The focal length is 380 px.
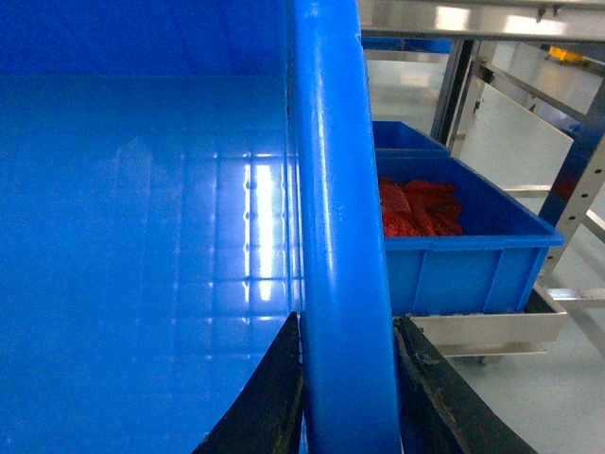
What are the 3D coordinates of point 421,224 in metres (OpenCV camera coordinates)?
(0.258, -0.021, 0.883)

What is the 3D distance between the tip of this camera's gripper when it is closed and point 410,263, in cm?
56.3

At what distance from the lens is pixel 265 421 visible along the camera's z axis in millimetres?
64

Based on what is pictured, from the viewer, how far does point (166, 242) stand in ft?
0.767

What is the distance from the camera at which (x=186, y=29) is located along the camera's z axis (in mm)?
236

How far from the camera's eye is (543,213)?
822mm

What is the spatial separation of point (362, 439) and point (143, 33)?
26.2cm

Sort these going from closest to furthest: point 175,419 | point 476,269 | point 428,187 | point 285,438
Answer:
point 285,438, point 175,419, point 476,269, point 428,187

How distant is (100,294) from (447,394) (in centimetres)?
21.6

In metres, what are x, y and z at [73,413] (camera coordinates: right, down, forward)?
(-0.130, 0.099, 0.206)

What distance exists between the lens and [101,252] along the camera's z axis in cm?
23.2

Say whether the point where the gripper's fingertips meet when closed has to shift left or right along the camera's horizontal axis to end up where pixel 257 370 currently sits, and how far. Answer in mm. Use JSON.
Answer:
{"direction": "left", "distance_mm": 19}

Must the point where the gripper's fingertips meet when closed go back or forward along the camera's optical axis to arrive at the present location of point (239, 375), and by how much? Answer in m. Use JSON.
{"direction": "forward", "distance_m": 0.113}

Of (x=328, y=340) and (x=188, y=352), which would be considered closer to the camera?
(x=328, y=340)

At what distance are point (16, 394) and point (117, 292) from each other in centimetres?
7.3

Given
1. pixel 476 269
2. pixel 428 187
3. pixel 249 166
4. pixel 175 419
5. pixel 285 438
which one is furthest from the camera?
pixel 428 187

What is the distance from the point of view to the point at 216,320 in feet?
0.727

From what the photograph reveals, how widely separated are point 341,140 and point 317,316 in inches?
1.58

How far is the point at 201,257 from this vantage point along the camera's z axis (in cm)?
23.2

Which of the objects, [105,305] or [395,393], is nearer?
[395,393]

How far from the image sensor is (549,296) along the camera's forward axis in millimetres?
756

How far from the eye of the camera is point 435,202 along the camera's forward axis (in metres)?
0.935

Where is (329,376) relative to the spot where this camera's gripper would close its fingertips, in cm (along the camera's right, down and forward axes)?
(-0.5, 0.5, -2.9)

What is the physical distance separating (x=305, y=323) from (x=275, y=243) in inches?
6.17

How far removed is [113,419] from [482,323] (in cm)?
67.4

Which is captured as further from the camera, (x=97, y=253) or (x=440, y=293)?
(x=440, y=293)

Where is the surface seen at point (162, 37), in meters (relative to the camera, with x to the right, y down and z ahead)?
(-0.095, -0.126, 0.241)
